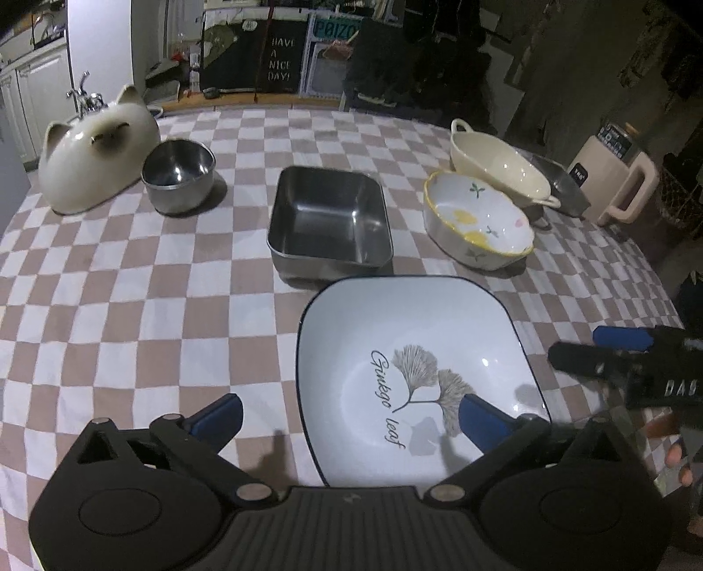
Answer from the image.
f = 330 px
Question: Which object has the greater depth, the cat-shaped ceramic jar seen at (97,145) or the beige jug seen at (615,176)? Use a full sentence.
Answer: When the cat-shaped ceramic jar seen at (97,145) and the beige jug seen at (615,176) are compared by camera distance, the farther is the beige jug.

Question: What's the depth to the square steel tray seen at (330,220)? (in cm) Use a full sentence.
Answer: Relative to the camera, the square steel tray seen at (330,220) sits at a depth of 34.5 cm.

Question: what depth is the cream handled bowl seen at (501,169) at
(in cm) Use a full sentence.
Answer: The distance from the camera to the cream handled bowl seen at (501,169) is 47.4 cm.

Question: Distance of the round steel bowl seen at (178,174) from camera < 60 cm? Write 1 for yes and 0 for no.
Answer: 1

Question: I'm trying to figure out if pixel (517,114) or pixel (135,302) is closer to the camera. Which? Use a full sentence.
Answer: Checking pixel (517,114) against pixel (135,302), the one with less depth is pixel (135,302).

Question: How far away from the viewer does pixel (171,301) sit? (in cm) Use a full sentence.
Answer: In this image, the depth of pixel (171,301) is roughly 25.2 cm.

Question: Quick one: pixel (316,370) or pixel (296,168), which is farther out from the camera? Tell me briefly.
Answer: For pixel (296,168) versus pixel (316,370), the deeper object is pixel (296,168).

